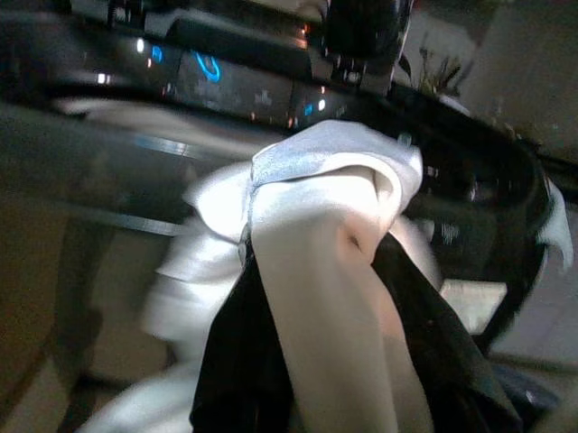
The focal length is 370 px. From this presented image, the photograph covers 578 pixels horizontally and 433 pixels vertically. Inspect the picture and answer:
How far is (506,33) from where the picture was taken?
840 millimetres

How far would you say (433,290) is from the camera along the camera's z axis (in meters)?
0.070

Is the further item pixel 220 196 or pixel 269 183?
pixel 220 196

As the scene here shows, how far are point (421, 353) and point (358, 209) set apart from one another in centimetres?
2.7

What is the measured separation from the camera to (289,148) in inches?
3.19

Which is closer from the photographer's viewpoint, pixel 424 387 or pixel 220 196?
pixel 424 387

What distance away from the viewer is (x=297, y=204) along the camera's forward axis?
7.0 centimetres

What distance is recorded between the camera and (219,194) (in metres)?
0.108

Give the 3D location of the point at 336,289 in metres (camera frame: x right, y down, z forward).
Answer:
(0.008, 0.012, 0.058)

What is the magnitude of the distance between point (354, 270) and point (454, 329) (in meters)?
0.021

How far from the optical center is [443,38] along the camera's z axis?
831mm

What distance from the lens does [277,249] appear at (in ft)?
0.215

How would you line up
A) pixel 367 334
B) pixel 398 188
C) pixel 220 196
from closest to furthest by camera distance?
pixel 367 334 < pixel 398 188 < pixel 220 196

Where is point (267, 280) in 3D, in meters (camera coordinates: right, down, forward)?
(-0.004, 0.012, 0.064)

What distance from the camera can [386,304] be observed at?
6.2cm

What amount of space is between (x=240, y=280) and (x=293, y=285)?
0.047 ft

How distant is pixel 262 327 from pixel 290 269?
0.011 metres

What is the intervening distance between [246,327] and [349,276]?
2.0 centimetres

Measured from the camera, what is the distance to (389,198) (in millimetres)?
76

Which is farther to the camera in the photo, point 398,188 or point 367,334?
point 398,188

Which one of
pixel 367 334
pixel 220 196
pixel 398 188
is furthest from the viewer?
pixel 220 196

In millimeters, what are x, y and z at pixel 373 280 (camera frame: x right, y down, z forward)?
(15, 12, 63)

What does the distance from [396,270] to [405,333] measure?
0.013m
